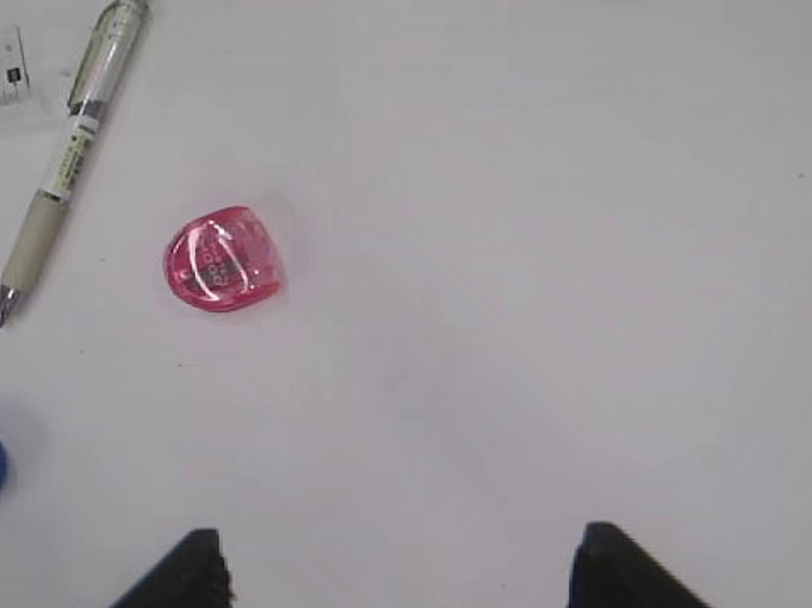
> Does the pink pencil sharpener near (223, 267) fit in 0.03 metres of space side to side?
no
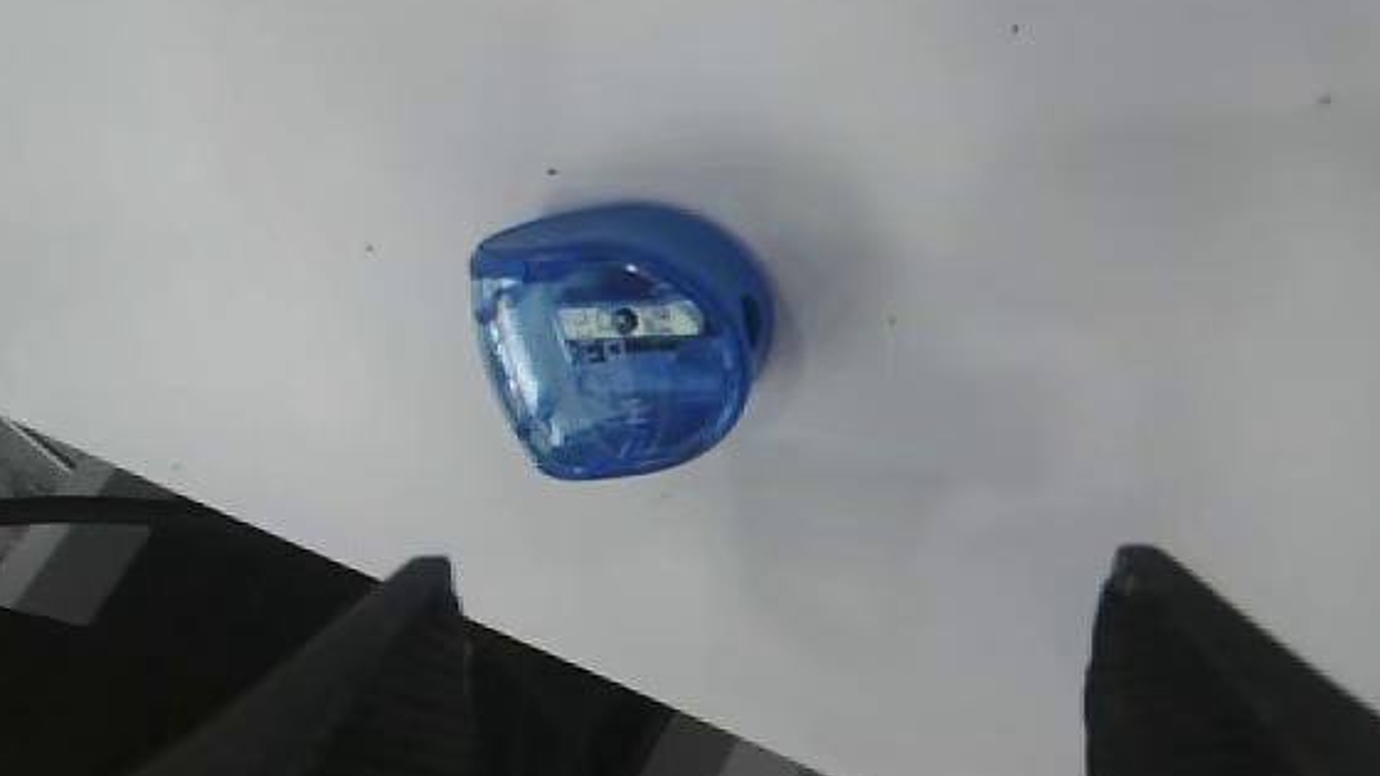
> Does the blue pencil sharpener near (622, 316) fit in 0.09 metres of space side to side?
yes
